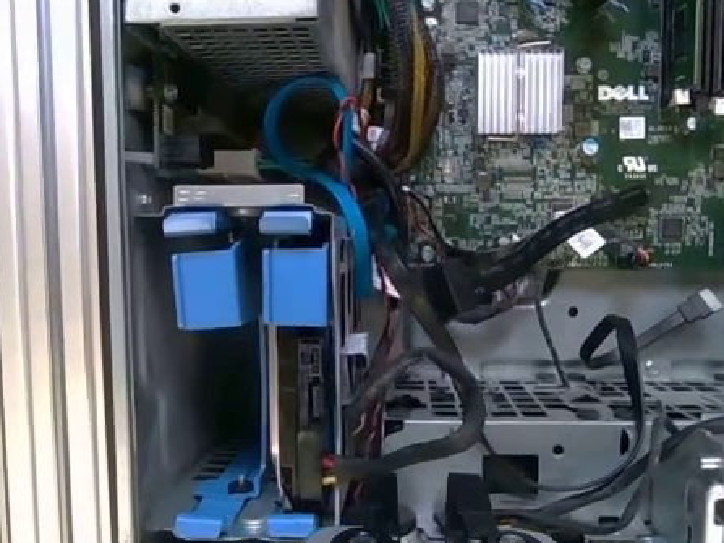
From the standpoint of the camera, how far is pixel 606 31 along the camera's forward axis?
33.4 centimetres

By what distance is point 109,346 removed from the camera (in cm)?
20.8

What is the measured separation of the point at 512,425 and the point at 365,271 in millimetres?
91

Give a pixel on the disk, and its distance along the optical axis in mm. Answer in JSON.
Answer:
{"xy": [310, 393], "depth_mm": 221}

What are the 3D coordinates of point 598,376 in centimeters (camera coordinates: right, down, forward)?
(13.0, 5.8, 34.8)

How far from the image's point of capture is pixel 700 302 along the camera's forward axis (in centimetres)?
33.4

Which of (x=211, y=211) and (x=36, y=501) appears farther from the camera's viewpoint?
(x=36, y=501)

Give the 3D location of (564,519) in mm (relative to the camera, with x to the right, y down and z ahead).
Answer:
(83, 102, 256)

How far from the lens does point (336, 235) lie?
0.726 feet

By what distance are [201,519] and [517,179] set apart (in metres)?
0.229

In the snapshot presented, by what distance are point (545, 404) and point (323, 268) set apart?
0.142 meters

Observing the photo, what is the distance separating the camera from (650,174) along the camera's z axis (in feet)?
1.104

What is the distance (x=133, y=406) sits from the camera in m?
0.217

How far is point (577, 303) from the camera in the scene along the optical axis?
1.162 ft

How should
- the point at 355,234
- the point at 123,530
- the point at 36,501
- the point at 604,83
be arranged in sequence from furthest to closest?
the point at 36,501, the point at 604,83, the point at 355,234, the point at 123,530

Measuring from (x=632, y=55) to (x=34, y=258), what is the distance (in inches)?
13.98

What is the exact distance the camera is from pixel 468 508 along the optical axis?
0.444ft

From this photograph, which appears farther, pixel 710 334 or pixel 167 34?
pixel 710 334
